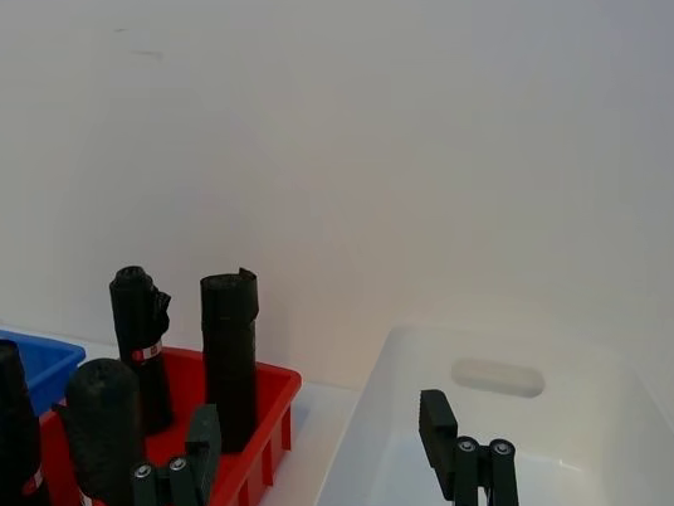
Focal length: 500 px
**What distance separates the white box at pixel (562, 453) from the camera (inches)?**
I'd estimate 17.6 inches.

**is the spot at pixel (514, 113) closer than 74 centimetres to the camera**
yes

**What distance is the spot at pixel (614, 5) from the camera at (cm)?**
Around 38.9 centimetres.

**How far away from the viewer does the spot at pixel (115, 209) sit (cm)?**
Around 56.6 centimetres.

